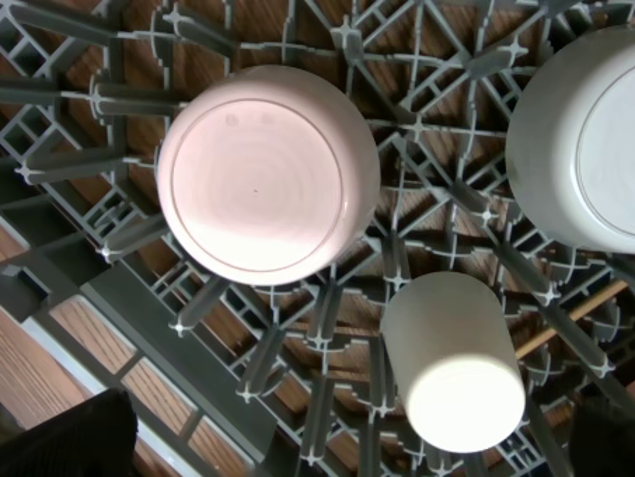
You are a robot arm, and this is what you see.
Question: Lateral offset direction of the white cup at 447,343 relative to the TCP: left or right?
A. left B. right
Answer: B.

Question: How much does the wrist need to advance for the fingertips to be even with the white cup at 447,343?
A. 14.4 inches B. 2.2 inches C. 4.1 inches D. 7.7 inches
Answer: C.

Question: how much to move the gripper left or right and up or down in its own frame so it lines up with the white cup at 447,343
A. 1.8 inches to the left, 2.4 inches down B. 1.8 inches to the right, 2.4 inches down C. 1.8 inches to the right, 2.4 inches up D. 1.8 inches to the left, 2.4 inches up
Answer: B.

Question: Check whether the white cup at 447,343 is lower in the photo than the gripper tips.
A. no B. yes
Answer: A.

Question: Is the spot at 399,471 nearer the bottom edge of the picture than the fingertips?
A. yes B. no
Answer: A.

